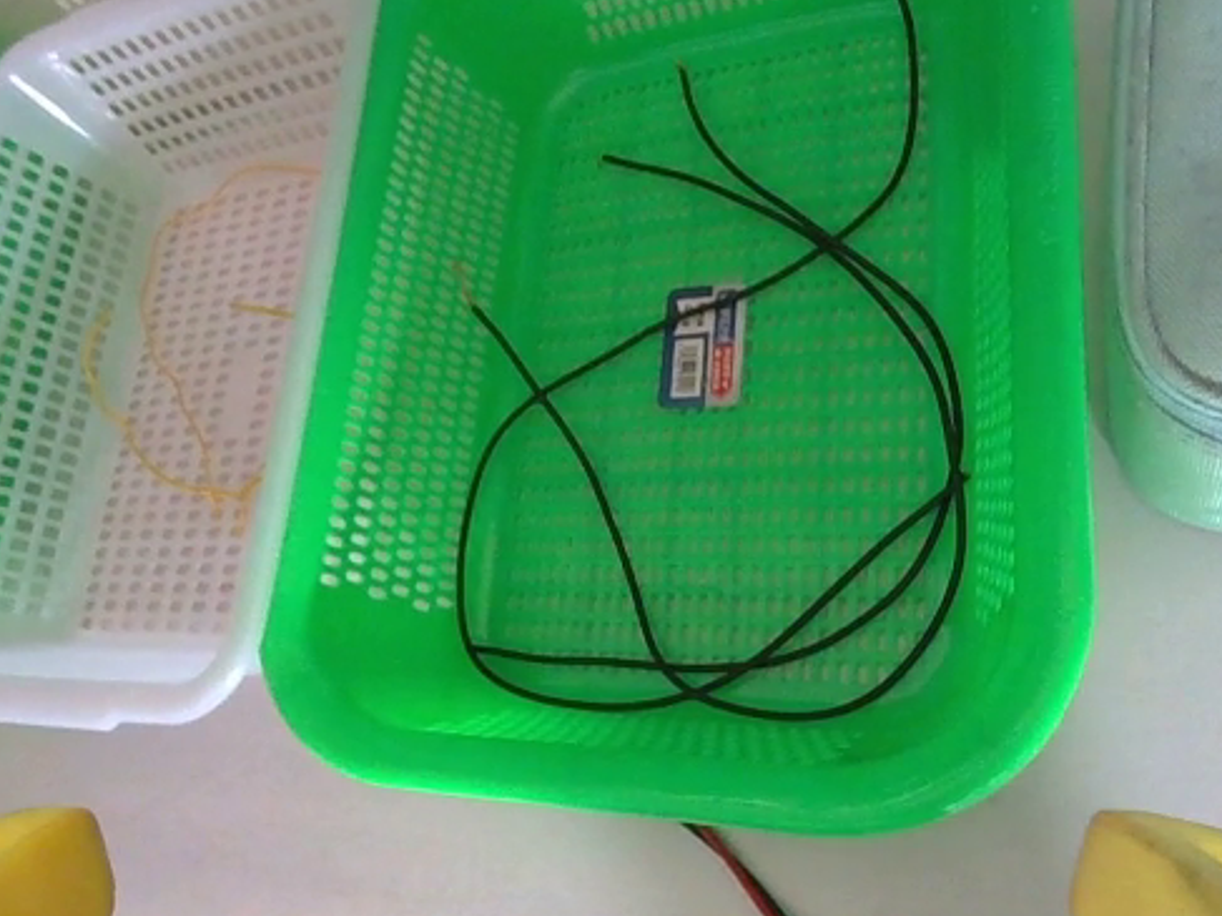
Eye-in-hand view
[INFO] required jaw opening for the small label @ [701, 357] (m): 0.033
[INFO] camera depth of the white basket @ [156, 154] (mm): 567
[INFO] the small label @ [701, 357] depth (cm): 40.8
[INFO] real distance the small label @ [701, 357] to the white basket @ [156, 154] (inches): 14.3
